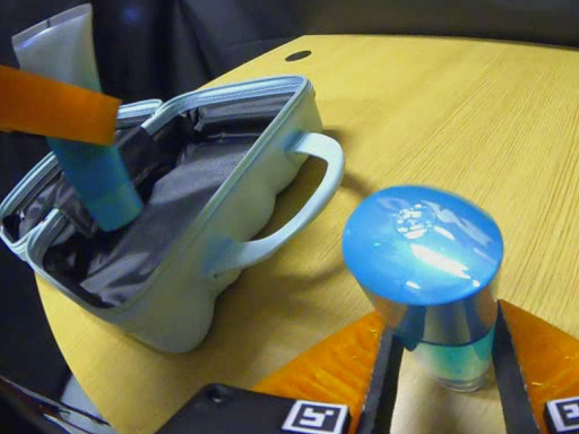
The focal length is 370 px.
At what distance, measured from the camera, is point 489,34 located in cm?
45.6

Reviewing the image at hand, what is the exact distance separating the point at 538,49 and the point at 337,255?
0.476 meters

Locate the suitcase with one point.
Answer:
[195, 213]

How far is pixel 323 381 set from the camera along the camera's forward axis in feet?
0.327

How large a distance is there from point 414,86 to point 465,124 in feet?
0.440

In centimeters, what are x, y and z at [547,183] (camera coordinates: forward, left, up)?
(23.2, -20.3, 2.5)

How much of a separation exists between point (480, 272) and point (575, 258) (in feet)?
0.587

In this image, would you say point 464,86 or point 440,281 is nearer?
point 440,281

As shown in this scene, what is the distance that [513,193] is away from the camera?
0.242 metres

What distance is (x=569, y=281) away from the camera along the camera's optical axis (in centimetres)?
17.3

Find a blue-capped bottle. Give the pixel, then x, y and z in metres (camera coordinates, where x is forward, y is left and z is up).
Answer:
(426, 269), at (0.076, -0.030, -0.014)

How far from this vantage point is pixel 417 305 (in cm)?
7.6

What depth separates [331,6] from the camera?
631 millimetres

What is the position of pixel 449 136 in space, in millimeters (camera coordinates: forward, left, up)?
(325, -158, 91)

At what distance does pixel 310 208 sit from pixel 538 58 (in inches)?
17.01

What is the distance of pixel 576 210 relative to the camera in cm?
20.3

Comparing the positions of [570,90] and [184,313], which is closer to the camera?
[184,313]

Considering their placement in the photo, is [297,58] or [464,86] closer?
[464,86]

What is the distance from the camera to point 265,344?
242 millimetres
